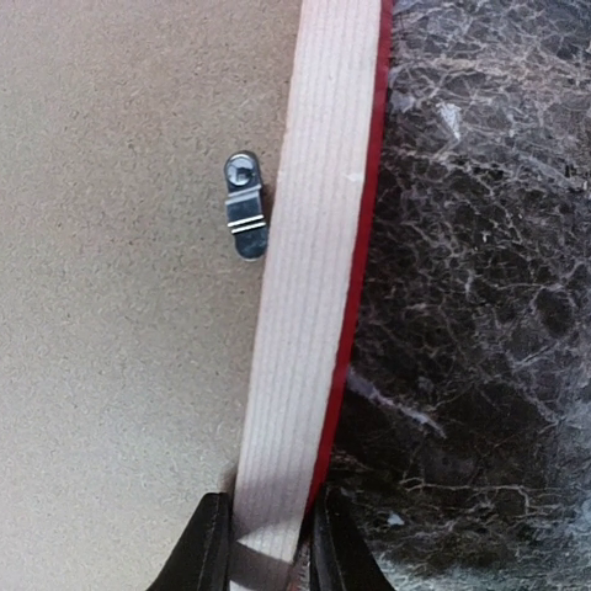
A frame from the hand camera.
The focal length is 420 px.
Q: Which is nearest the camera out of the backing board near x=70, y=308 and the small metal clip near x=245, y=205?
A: The small metal clip, I think.
